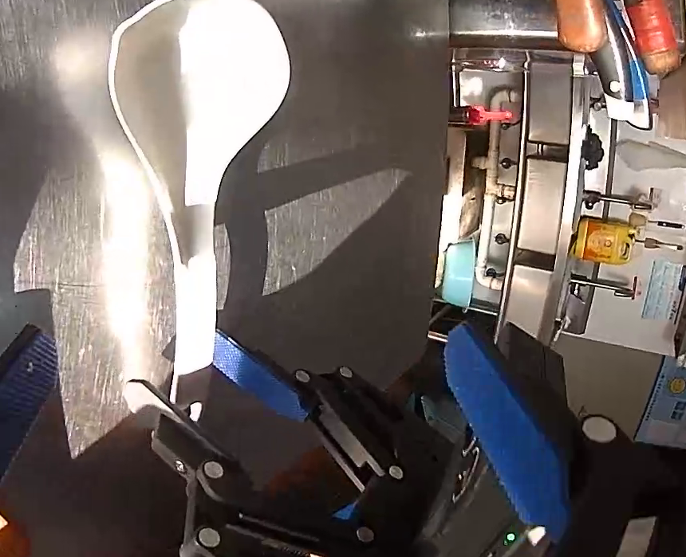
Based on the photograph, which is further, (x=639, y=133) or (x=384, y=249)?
(x=639, y=133)

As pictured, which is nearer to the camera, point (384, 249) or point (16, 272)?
point (16, 272)

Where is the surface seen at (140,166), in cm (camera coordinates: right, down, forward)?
(-8.2, -4.5, 18.5)

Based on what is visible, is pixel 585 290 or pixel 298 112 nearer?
pixel 298 112

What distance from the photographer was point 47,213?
15.4cm

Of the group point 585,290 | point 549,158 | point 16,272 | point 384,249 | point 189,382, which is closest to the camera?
point 16,272

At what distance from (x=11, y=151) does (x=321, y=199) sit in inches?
7.58

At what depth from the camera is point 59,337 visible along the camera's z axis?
17.0cm

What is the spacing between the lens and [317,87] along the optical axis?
0.274 meters

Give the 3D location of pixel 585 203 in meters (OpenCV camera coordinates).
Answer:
(1.212, -0.317, 2.202)

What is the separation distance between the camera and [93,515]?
0.202 metres

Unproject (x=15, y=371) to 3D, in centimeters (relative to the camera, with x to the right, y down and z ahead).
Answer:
(-6.5, 2.2, 8.3)

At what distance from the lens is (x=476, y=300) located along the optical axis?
89.51 inches

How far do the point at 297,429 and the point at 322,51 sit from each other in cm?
25.9

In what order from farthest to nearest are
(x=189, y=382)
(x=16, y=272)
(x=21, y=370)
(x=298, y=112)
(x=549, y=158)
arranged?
(x=549, y=158), (x=298, y=112), (x=189, y=382), (x=16, y=272), (x=21, y=370)

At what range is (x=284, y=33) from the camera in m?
0.239

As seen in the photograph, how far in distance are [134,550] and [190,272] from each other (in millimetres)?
173

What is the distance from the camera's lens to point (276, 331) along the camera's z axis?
0.959ft

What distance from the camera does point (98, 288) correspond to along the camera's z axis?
181 millimetres

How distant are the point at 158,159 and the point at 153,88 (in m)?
0.028

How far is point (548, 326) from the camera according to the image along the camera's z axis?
6.519 ft

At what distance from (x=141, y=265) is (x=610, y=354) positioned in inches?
113.18

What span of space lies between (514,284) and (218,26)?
78.92 inches
